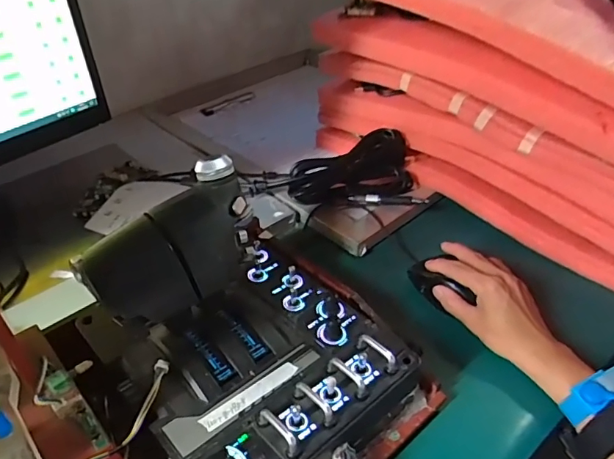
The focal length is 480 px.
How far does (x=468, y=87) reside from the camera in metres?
0.521

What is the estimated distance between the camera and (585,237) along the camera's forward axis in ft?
1.659

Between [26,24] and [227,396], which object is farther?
[26,24]

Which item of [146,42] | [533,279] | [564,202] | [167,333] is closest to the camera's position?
[167,333]

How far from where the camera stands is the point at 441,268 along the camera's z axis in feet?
1.551

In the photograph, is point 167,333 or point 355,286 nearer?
point 167,333

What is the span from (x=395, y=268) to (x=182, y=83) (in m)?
0.554

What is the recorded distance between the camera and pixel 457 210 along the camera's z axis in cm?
60.3

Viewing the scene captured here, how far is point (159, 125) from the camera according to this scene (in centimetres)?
78.1

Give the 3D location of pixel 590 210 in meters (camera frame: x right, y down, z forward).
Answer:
(0.279, -0.017, 0.490)

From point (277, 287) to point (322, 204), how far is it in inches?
7.74

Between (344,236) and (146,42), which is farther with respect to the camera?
(146,42)

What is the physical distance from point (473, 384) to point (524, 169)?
9.25 inches

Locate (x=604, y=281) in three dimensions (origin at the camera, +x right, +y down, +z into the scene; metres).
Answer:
(0.309, 0.055, 0.511)

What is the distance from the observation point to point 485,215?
58.1 centimetres

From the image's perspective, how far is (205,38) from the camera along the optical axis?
0.886m

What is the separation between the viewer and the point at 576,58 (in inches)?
16.48

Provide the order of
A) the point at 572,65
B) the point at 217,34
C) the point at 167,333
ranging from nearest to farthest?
the point at 167,333, the point at 572,65, the point at 217,34

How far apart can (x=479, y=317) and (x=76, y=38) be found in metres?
0.558

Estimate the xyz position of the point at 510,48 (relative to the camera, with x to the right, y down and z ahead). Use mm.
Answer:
(185, -164, 460)

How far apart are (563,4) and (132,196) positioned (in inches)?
19.80

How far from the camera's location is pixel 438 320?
1.540 feet

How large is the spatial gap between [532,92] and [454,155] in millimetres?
138
